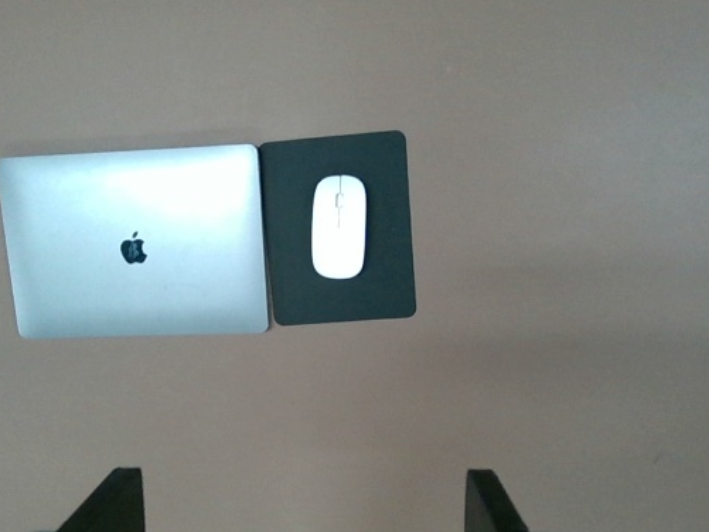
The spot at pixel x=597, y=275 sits 24 in from the camera.
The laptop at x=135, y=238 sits 24 in from the camera.
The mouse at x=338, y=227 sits 24 in from the camera.
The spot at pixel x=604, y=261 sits 24 in from the camera.
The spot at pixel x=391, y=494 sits 26 in from the camera.
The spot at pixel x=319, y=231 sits 24 in from the camera.
